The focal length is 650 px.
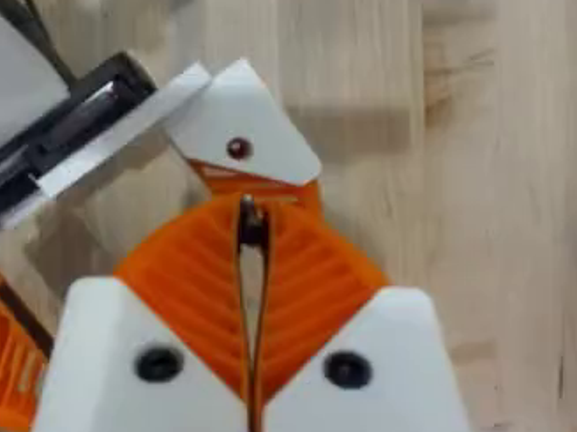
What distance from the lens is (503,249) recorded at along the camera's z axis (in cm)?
44.8

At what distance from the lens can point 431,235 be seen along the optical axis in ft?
1.447

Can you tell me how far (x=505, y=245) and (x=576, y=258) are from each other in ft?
0.163

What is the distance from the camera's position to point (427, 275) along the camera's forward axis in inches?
17.50

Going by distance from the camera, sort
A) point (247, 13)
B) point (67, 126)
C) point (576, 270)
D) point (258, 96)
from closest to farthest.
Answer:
point (67, 126), point (258, 96), point (247, 13), point (576, 270)

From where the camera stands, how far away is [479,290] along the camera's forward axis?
1.476 ft

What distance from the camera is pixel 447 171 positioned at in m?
0.436

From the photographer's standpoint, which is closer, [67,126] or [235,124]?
[67,126]

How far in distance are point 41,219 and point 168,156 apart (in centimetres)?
9.4

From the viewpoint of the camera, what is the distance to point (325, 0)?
0.412m

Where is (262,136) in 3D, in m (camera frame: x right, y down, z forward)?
(-0.010, -0.030, 0.238)

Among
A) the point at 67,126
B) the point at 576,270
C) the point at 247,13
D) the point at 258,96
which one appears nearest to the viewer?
the point at 67,126

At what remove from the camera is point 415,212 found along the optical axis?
1.436 ft

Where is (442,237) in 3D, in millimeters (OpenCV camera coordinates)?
(102, 14, 442)

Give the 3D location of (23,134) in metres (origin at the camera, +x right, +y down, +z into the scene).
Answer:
(-0.089, -0.027, 0.209)

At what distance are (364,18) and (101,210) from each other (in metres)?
0.211

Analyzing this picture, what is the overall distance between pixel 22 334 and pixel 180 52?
22.4 cm

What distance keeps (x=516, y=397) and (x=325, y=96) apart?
24.7cm

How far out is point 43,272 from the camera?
1.367 ft

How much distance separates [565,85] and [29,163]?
356 mm

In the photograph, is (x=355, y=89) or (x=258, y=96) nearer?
(x=258, y=96)

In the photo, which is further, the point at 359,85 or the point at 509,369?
the point at 509,369

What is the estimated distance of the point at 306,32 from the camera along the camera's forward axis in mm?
413
